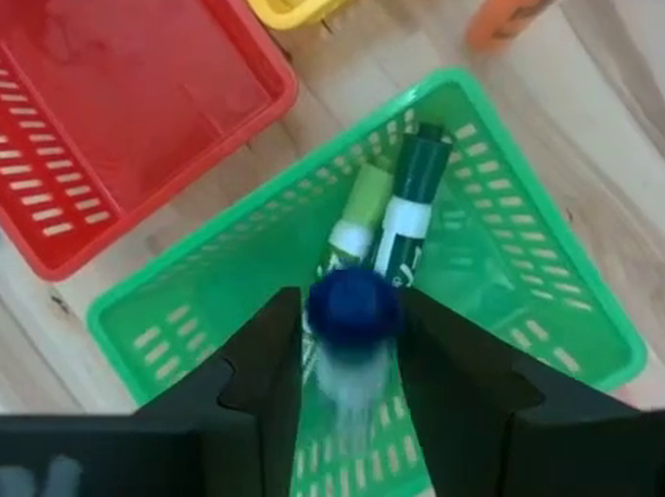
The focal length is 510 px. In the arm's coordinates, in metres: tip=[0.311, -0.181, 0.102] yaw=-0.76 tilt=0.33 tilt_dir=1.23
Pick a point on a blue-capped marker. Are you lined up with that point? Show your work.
Blue-capped marker: at (348, 322)
Spot straight below the gripper: (348, 302)
Gap right in the image: about 0.001 m
Gap up in the image: about 0.001 m
Image right, in the arm's axes = (cos(yaw), sin(yaw)) = (cos(-0.76), sin(-0.76)) = (0.725, -0.689)
Image up, in the arm's axes = (-sin(yaw), cos(yaw)) = (0.689, 0.725)
Move = gap right * image right + gap up * image up = 0.001 * (0.725, -0.689) + 0.001 * (0.689, 0.725) = (0.001, 0.000) m
Target = tip + move = (0.311, -0.181) + (0.001, 0.000) = (0.312, -0.181) m
Length of the move = sqrt(0.001^2 + 0.000^2) = 0.001 m
Lined up (within 0.02 m)? 0.001 < 0.02, so yes
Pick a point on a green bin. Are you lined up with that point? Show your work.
Green bin: at (550, 330)
Spot straight below the gripper: (348, 302)
Gap right in the image: about 0.071 m
Gap up in the image: about -0.029 m
Image right, in the arm's axes = (cos(yaw), sin(yaw)) = (cos(-0.76), sin(-0.76)) = (0.725, -0.689)
Image up, in the arm's axes = (-sin(yaw), cos(yaw)) = (0.689, 0.725)
Move = gap right * image right + gap up * image up = 0.071 * (0.725, -0.689) + (-0.029) * (0.689, 0.725) = (0.031, -0.070) m
Target = tip + move = (0.311, -0.181) + (0.031, -0.070) = (0.342, -0.251) m
Length of the move = sqrt(0.031^2 + (-0.070)^2) = 0.077 m
Lined up (within 0.02 m)? 0.077 >= 0.02, so no
